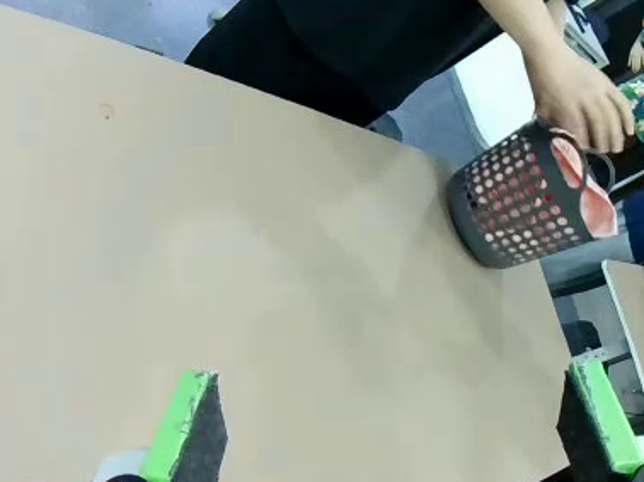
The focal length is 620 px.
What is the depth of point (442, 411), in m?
0.805
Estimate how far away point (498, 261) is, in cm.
104.5
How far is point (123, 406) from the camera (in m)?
0.470
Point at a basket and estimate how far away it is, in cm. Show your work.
Pixel: (517, 213)
Edge pixels: (505, 139), (560, 249)
Size in pixels = √((560 − 505)² + (249 − 139)²) = 123 px
Real size ≈ 19.9 cm
Distance = focal length × real size / size in pixels = 620 × 19.9 / 123 = 100.3 cm
